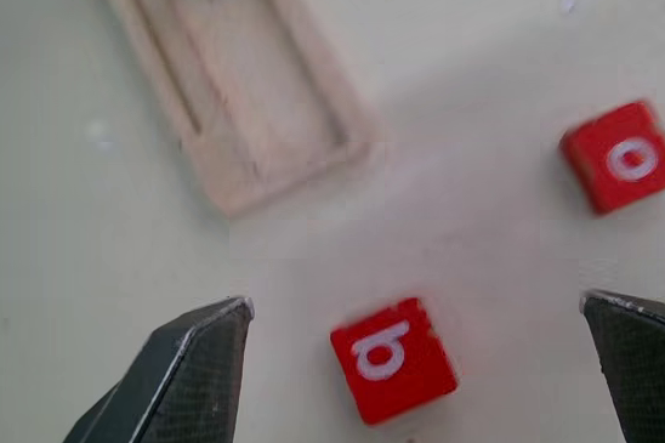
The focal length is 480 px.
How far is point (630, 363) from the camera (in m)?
0.084
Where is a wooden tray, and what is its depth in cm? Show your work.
Pixel: (261, 104)
Endpoints: (163, 105), (316, 29)
Size in the image = √((316 - 163)² + (105 - 29)²) = 171 px
Real size ≈ 6.0 cm
Distance = focal length × real size / size in the image = 480 × 6.0 / 171 = 16.8 cm
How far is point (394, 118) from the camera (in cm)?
16.3
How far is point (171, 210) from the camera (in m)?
0.161
